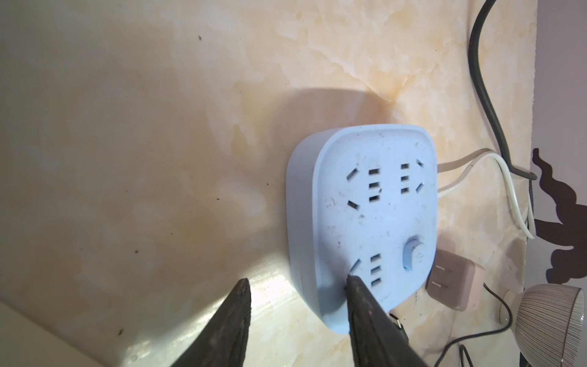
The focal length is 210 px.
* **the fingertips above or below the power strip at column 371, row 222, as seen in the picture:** Below
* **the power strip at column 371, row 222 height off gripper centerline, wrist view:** Up 2 centimetres
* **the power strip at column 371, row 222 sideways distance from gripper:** Right 4 centimetres
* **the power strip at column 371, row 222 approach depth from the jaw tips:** 2 centimetres
